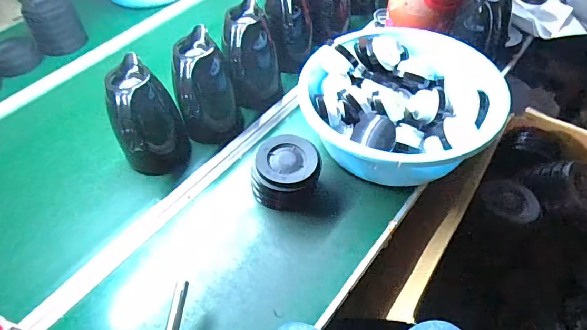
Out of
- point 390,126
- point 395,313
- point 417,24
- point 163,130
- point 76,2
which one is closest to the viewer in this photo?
point 395,313

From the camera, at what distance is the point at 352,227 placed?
72.6 cm

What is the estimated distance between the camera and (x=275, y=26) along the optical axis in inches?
36.96

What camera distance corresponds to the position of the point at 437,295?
774 mm

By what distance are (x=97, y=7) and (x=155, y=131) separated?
73.8 cm

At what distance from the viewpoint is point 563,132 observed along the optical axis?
2.954 feet

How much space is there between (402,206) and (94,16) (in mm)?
1121

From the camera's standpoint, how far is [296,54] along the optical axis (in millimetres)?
965

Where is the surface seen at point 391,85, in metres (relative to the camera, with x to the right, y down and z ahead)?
(0.193, -0.157, 0.798)

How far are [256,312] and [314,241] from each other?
0.157m

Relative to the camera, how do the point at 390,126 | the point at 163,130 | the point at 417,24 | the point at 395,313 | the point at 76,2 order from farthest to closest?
the point at 76,2 > the point at 417,24 > the point at 163,130 > the point at 390,126 > the point at 395,313

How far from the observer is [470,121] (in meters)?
0.753

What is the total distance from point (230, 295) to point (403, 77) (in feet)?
1.694

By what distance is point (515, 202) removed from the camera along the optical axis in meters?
0.803

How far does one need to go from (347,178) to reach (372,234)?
12.6 cm

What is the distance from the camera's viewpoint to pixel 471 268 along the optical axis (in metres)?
0.805

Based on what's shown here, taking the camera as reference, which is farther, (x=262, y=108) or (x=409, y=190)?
(x=262, y=108)

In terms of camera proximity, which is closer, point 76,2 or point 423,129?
point 423,129

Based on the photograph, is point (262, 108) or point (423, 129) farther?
point (262, 108)

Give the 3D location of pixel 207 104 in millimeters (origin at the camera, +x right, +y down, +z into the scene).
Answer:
(-175, -124, 827)

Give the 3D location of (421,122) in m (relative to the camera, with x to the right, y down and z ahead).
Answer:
(0.251, -0.083, 0.793)

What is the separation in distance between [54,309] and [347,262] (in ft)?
1.573

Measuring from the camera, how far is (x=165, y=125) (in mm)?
808
